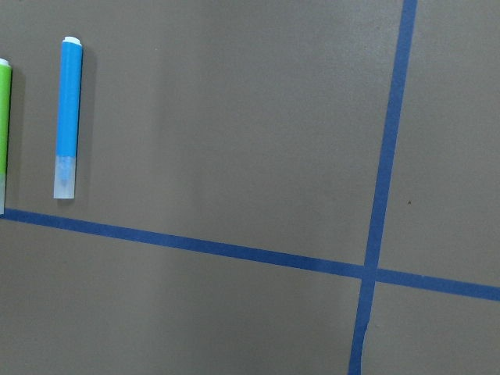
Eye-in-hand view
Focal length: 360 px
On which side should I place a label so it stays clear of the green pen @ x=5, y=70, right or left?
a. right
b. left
a
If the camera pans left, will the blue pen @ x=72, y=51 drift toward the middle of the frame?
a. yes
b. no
a
